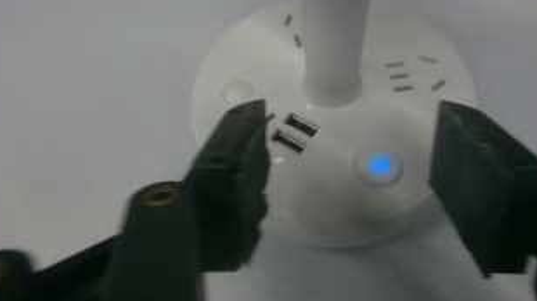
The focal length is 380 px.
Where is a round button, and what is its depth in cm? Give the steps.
Position in the image: (378, 165)
Endpoints: (355, 164), (401, 164)
Size in the image = 401 - 355 = 46 px
Real size ≈ 1.6 cm
Depth = focal length · real size / size in the image = 380 · 1.6 / 46 = 13.2 cm
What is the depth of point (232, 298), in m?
0.135
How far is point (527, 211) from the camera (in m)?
0.070
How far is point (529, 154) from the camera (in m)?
0.073
